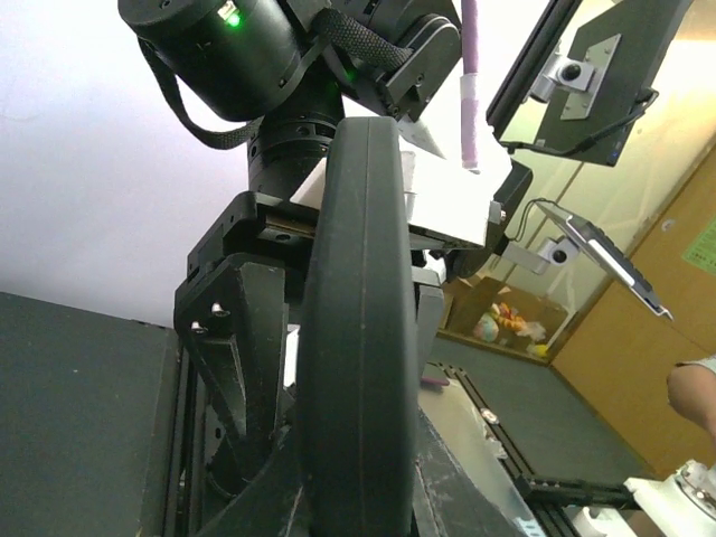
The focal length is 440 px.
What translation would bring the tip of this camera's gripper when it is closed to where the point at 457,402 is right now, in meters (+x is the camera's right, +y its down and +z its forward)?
(0.184, 0.214, 0.736)

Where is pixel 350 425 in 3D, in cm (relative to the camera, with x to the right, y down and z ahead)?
(-0.1, 2.0, 5.6)

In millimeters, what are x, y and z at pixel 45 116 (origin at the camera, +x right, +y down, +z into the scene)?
(-376, -186, 520)

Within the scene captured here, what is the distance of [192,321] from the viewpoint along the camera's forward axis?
0.178 meters

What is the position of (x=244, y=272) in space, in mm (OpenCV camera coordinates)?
(-39, 0, 151)

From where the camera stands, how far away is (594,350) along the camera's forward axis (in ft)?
11.070

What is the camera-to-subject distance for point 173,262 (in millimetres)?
656

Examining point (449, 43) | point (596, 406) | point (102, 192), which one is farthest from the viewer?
point (596, 406)

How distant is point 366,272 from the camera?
0.063 m

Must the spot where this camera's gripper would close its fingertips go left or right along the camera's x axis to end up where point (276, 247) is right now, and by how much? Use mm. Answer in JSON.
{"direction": "left", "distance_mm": 34}

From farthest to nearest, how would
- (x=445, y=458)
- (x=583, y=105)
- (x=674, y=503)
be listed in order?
1. (x=674, y=503)
2. (x=583, y=105)
3. (x=445, y=458)

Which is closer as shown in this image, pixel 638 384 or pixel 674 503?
pixel 674 503

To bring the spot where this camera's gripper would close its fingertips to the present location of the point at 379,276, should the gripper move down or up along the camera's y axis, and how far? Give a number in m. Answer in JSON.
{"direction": "up", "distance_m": 0.032}

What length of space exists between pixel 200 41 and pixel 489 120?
0.574 metres

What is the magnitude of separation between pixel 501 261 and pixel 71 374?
299.3cm

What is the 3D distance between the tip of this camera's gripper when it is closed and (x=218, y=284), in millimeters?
89

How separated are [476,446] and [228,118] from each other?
0.179 m

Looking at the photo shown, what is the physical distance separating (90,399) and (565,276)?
345.2 centimetres

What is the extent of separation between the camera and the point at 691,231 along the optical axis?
299.2 cm

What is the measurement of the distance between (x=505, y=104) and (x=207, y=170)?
44.1cm

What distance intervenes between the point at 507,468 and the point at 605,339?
3.772 m

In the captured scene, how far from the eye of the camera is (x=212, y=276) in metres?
0.167

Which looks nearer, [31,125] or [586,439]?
[31,125]

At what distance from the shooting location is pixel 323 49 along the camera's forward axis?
0.211 meters

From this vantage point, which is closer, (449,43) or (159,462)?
(449,43)

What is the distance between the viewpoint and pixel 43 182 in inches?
21.83

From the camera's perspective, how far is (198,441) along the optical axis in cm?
49.0
